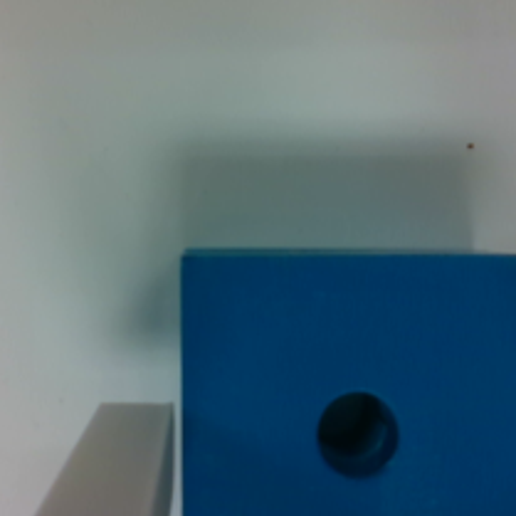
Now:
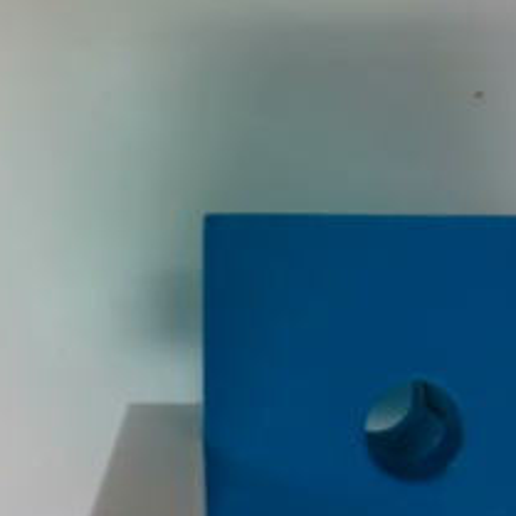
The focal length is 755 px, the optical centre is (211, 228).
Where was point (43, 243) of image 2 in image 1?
[43, 282]
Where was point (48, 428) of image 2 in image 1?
[46, 450]
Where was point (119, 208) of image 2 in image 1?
[112, 251]
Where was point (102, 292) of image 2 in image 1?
[96, 326]
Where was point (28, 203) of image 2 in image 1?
[30, 247]
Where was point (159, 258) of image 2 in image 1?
[147, 295]
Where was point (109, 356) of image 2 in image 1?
[103, 385]
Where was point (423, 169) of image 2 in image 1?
[385, 215]
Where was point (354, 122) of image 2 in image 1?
[322, 173]
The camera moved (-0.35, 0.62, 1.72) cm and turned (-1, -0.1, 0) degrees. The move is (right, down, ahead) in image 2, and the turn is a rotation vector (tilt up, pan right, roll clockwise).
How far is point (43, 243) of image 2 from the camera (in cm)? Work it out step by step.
Same point in image 1: (43, 282)
Lens distortion: small
With the camera's turn undone = (43, 282) rotated by (1, 0.1, 0) degrees = (45, 269)
Shift in y = 269 - 243 = 26 px
Pixels from centre = 269 - 228 = 41 px
Depth = (focal length * move down - pixels from centre * move ahead) / shift = (755 * 0.62 - 41 * 1.72) / 26 = (468.1 - 70.52) / 26 = 397.58 / 26 = 15.3 cm
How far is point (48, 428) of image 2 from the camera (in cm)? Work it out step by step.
Same point in image 1: (46, 450)
Lens distortion: small
With the camera's turn undone = (46, 450) rotated by (1, 0.1, 0) degrees = (48, 436)
Shift in y = 436 - 428 = 8 px, too small to triangulate
Depth: about 15.5 cm
